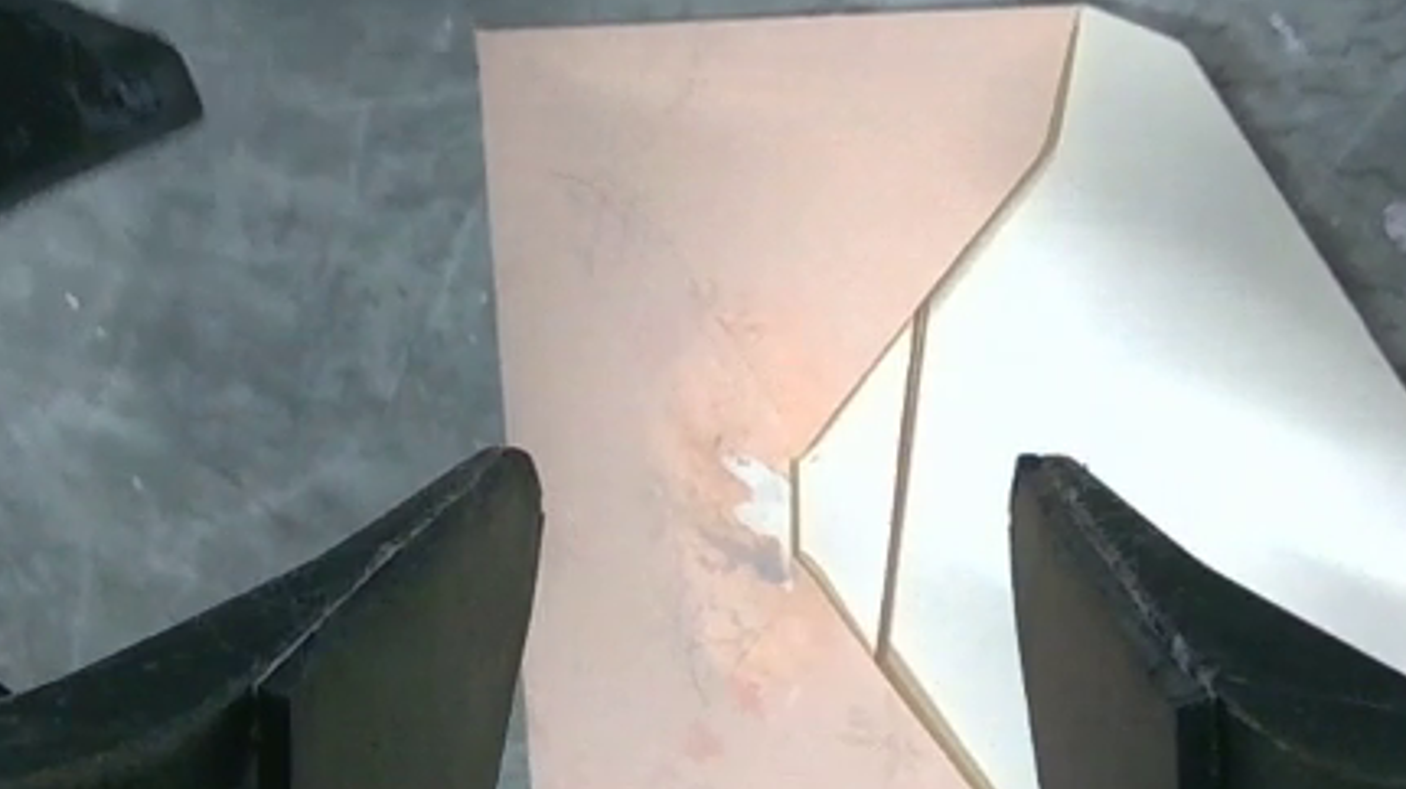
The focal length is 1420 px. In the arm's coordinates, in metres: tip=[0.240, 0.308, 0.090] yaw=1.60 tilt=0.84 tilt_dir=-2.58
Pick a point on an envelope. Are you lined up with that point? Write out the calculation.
Envelope: pixel (901, 249)
Where the gripper would land, going straight down: (1039, 354)
Error right in the image: about -0.023 m
Error up in the image: about 0.015 m
Image right, in the arm's axes = (cos(yaw), sin(yaw)) = (cos(1.60), sin(1.60)) = (-0.029, 1.000)
Image up, in the arm's axes = (-sin(yaw), cos(yaw)) = (-1.000, -0.029)
Move = error right * image right + error up * image up = -0.023 * (-0.029, 1.000) + 0.015 * (-1.000, -0.029) = (-0.014, -0.023) m
Target = tip + move = (0.240, 0.308) + (-0.014, -0.023) = (0.226, 0.285) m
Length of the move = sqrt((-0.014)^2 + (-0.023)^2) = 0.027 m
Lined up (within 0.02 m)? 0.027 >= 0.02, so no
